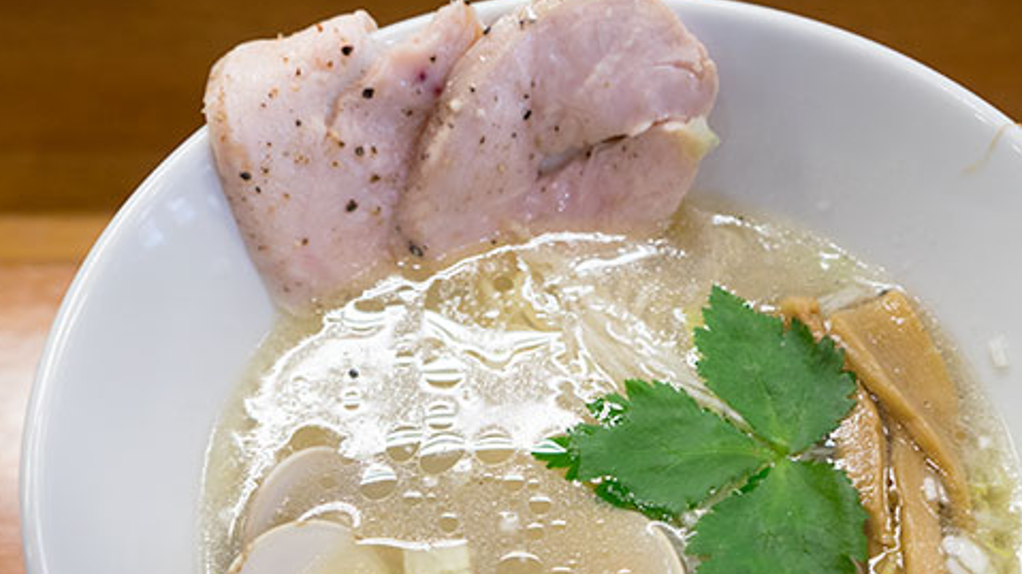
I'd like to know the width of the chashu slice at x=562, y=124. Approximately 2.0 in.
How far does the camera sit from the chashu slice at x=562, y=124? Approximately 14.3 in.
